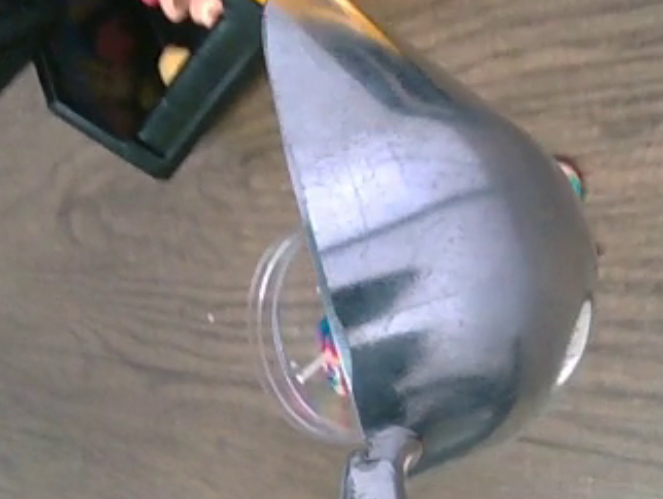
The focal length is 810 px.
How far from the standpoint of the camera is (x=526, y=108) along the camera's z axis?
30.2cm

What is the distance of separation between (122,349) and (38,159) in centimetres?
17.1

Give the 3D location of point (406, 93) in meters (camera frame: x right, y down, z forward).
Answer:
(0.010, -0.020, 0.105)

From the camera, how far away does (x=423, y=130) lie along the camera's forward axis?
102 millimetres

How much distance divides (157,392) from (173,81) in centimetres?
19.6

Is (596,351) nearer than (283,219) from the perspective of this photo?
Yes

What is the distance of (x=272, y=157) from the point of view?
1.335 feet

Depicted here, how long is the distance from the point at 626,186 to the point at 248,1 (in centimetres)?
17.5

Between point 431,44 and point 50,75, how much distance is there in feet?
0.653

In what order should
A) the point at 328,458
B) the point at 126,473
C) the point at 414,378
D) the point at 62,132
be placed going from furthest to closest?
the point at 62,132
the point at 126,473
the point at 328,458
the point at 414,378

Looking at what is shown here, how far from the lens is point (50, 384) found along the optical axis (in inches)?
23.15

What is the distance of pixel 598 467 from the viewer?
281 mm

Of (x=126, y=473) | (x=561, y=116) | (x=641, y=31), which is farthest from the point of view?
(x=126, y=473)

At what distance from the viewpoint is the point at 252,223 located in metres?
0.418

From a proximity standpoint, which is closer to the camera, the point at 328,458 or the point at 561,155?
the point at 561,155

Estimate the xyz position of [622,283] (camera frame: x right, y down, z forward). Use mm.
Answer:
(101, 12, 274)

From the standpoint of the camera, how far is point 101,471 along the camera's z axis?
1.766 ft

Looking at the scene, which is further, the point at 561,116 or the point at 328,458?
the point at 328,458

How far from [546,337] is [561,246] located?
0.041 ft

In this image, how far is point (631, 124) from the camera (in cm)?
27.2

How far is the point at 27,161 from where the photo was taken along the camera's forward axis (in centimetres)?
60.6

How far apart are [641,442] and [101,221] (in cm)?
37.5

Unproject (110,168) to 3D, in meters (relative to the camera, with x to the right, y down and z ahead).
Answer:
(-0.141, -0.051, 0.521)
